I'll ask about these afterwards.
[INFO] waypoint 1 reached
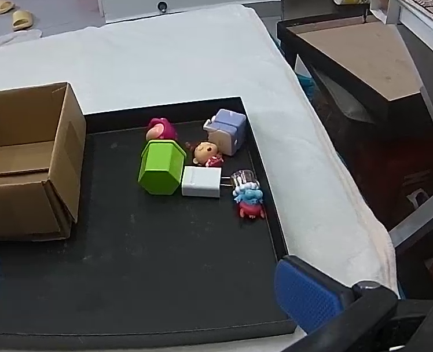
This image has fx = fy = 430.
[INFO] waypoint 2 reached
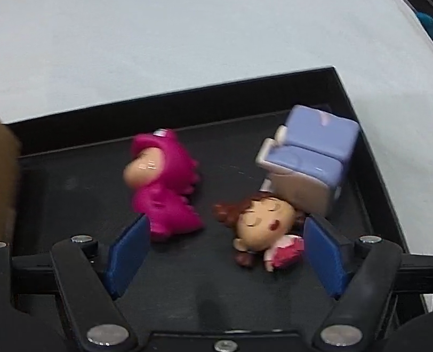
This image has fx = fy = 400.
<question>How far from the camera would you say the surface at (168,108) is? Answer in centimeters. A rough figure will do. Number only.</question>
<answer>25</answer>
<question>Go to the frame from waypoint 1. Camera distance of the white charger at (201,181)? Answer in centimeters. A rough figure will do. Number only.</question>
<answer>50</answer>
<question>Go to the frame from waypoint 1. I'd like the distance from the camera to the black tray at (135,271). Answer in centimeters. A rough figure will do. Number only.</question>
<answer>43</answer>
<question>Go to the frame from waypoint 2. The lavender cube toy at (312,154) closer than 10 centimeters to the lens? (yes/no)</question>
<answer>No.</answer>
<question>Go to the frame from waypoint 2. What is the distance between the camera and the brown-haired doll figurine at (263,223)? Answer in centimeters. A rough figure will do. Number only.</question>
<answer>19</answer>
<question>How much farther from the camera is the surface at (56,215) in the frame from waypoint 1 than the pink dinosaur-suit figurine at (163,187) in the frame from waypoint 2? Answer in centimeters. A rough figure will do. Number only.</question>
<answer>21</answer>
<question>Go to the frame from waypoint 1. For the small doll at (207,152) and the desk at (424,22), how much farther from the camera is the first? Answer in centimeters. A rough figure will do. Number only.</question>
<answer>17</answer>
